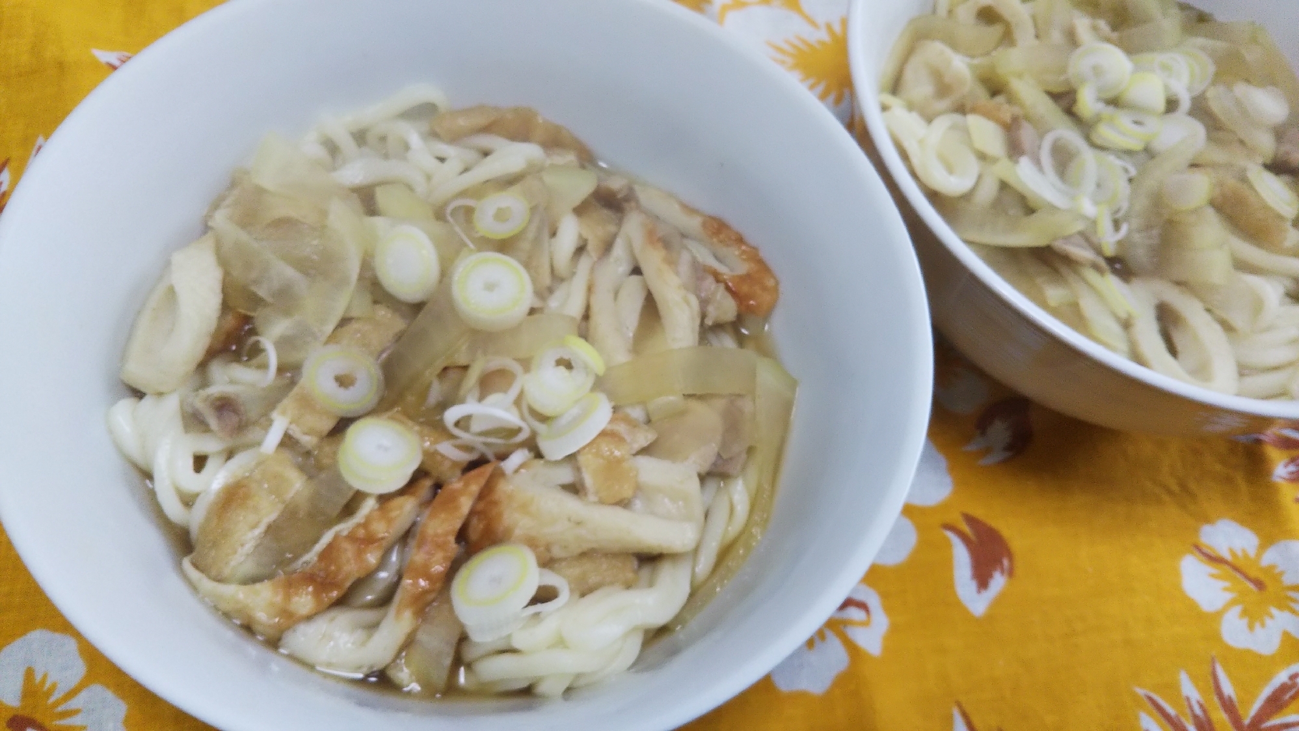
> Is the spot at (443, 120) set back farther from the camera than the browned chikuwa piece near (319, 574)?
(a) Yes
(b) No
a
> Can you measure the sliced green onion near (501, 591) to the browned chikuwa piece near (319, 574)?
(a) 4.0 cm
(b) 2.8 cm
a
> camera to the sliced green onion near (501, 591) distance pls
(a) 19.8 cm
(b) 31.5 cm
a
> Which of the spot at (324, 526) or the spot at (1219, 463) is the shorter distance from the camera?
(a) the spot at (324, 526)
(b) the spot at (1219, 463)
a
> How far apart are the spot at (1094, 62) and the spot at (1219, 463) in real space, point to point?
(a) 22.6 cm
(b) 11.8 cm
b
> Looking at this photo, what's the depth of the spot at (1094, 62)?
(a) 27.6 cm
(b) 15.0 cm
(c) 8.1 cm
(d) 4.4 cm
a
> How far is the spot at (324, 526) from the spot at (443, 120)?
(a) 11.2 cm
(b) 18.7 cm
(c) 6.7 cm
a
